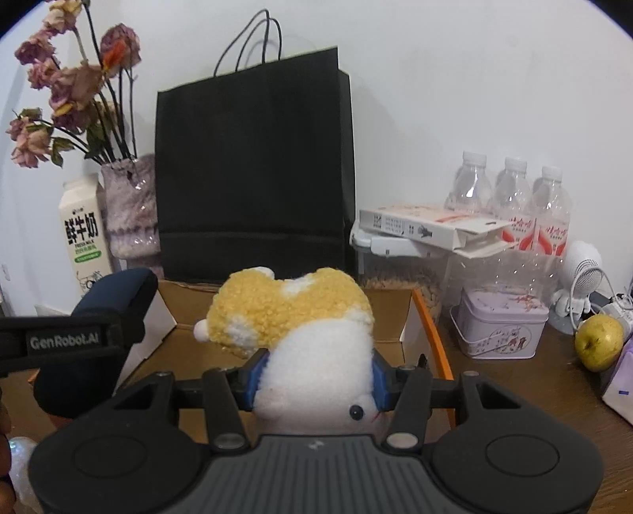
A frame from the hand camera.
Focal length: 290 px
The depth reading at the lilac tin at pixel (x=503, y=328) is 26.9 centimeters.
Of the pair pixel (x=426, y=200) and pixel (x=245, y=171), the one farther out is pixel (x=426, y=200).
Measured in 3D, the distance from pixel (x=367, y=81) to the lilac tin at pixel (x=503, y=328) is 35.0 centimeters.
